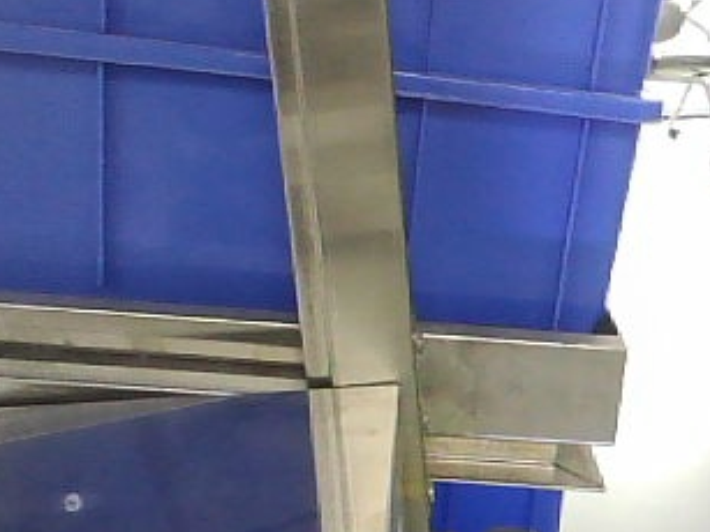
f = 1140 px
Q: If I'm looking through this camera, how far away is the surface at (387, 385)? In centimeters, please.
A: approximately 65.9 centimeters
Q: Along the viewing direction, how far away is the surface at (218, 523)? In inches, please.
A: approximately 20.1 inches
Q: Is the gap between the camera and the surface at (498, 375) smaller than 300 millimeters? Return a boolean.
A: false
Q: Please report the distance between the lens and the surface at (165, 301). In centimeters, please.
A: approximately 71.8 centimeters
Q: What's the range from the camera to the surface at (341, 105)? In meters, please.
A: approximately 0.621 meters
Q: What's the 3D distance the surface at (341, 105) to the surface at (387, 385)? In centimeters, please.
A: approximately 16.2 centimeters
